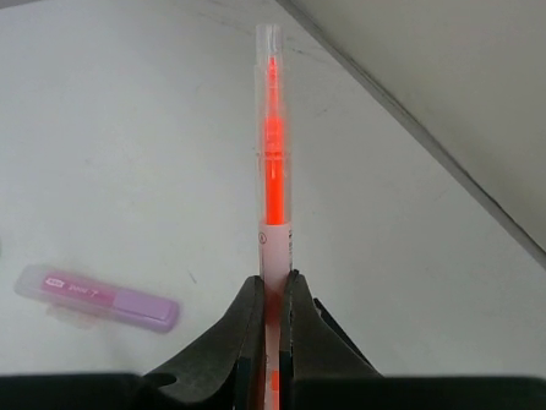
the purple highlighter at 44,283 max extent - 12 centimetres
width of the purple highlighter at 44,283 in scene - 2 centimetres
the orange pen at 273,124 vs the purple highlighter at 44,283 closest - the orange pen
